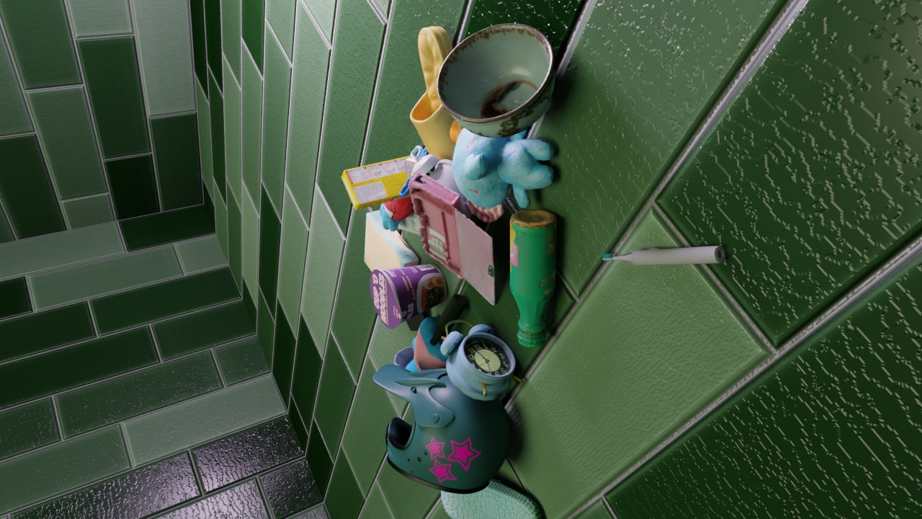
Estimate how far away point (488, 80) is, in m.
0.843
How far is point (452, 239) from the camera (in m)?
1.083
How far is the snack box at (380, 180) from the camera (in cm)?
125.7
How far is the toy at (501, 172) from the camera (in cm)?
96.5
